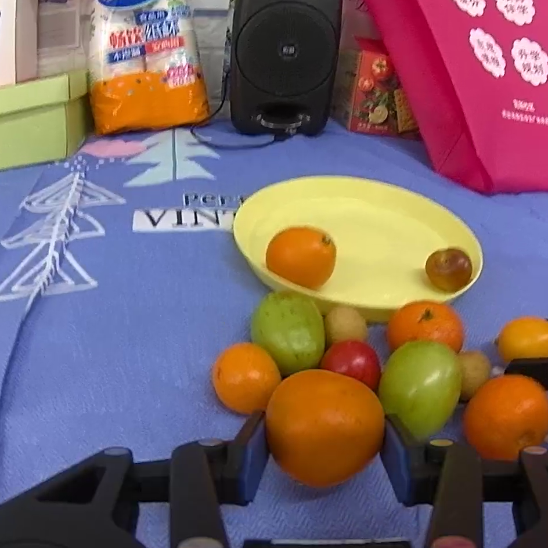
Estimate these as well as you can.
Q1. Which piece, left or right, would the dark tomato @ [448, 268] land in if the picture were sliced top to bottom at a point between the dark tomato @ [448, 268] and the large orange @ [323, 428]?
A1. right

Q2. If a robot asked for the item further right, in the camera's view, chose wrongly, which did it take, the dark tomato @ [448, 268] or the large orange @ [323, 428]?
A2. the large orange

